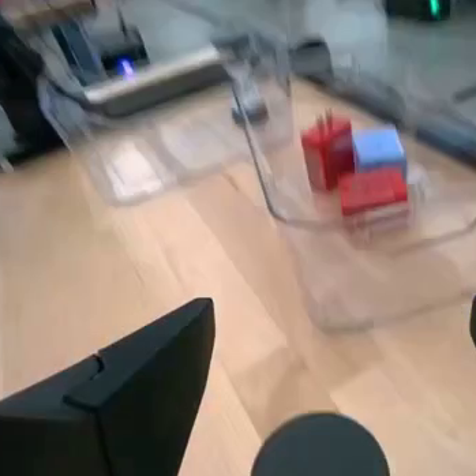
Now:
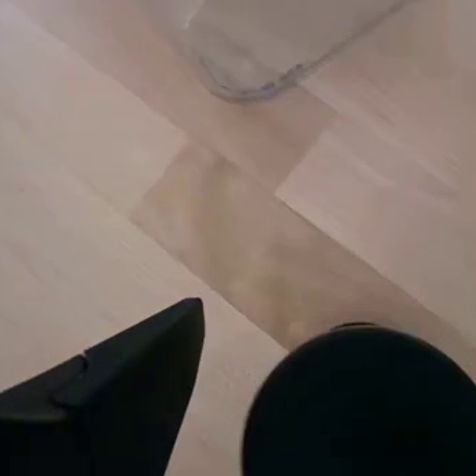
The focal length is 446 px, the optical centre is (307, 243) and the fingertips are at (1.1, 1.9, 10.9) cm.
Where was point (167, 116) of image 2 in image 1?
[278, 325]
